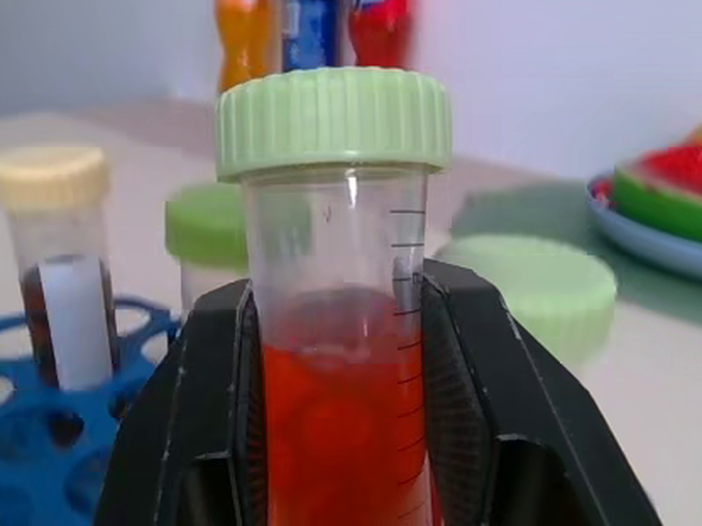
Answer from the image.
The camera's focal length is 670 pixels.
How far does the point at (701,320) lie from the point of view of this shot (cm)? 40.5
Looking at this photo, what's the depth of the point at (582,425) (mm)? 69
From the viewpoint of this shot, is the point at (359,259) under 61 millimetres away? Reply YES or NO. NO
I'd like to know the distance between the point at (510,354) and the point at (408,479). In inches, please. 1.2
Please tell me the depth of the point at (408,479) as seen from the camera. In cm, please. 9.8
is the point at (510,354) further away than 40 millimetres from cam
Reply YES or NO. YES
